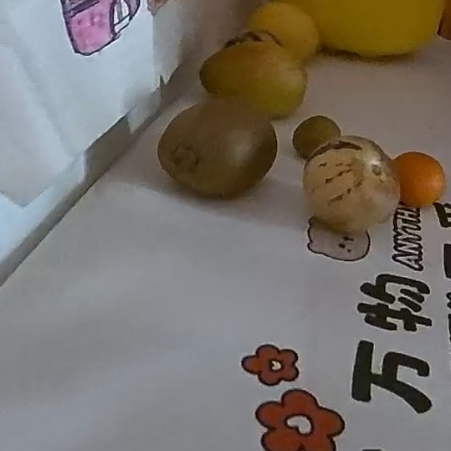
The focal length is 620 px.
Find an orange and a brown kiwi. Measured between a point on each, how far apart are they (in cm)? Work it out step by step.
Orange: at (421, 175), depth ≈ 30.9 cm
Brown kiwi: at (217, 148), depth ≈ 29.8 cm
Gap across the image ≈ 11.4 cm
Depth gap = 30.9 − 29.8 = 1.1 cm
Distance = √(gap across the image² + depth gap²) = √(11.4² + 1.1²) = 11.5 cm
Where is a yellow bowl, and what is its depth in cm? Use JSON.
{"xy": [365, 8], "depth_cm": 47.1}
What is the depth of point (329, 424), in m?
0.206
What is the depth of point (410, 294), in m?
0.261
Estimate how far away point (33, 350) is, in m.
0.232
